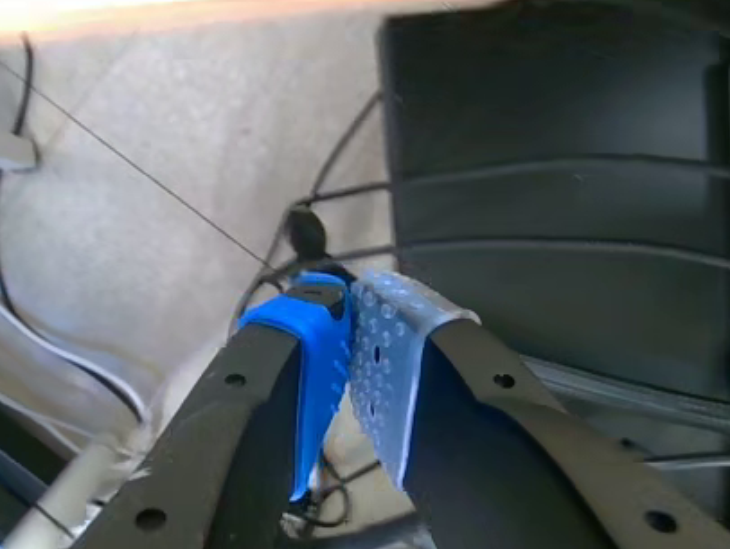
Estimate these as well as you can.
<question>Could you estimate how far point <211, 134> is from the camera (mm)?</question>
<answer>about 818mm</answer>
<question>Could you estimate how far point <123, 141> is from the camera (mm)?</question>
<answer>about 808mm</answer>
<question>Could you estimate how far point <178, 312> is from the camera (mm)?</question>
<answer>about 836mm</answer>
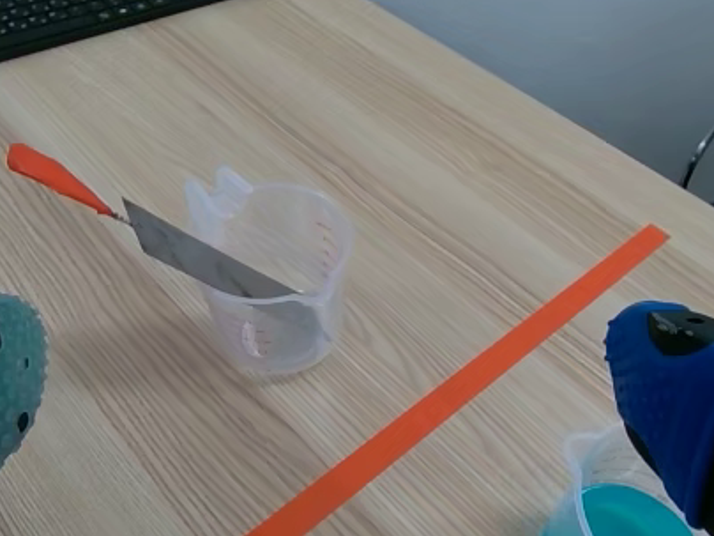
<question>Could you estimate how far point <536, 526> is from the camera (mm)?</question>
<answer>about 368mm</answer>
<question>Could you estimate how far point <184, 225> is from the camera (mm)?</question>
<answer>about 512mm</answer>
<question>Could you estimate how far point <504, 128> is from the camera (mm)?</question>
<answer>about 622mm</answer>
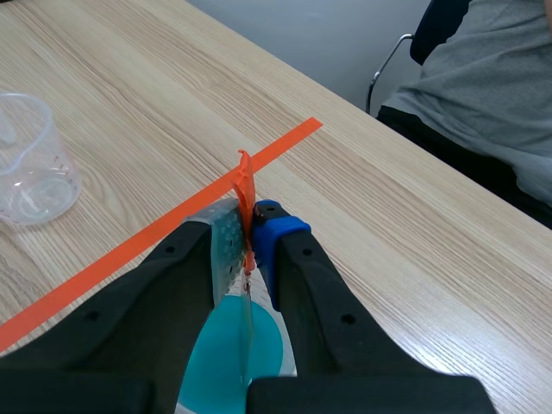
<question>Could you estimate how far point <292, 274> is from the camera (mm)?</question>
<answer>about 86mm</answer>
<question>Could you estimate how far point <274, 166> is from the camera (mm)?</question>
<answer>about 380mm</answer>
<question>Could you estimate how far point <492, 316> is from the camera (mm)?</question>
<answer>about 303mm</answer>
